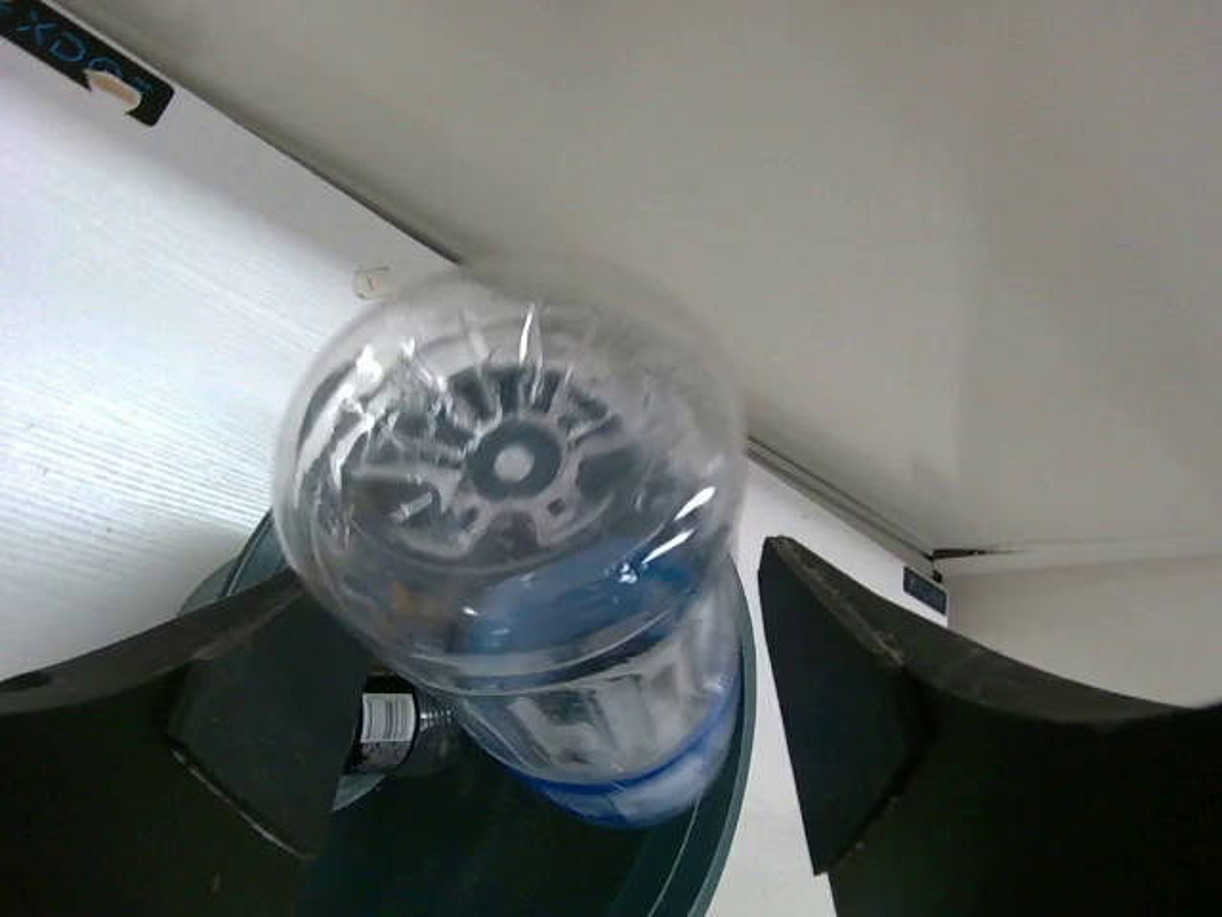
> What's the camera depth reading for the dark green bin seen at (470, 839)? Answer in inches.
Approx. 13.6 in
